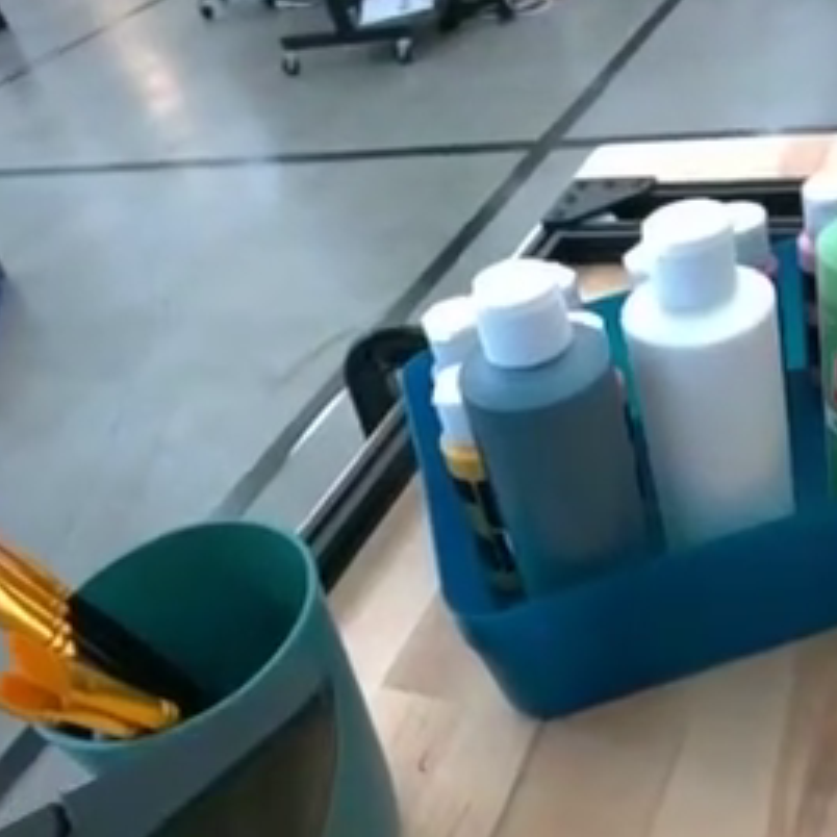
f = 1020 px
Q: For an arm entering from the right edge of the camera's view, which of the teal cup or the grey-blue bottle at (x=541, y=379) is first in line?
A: The grey-blue bottle.
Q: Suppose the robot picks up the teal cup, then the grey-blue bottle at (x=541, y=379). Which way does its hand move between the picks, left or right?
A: Right.
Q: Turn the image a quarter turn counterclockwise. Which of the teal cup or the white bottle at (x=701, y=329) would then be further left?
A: The white bottle.
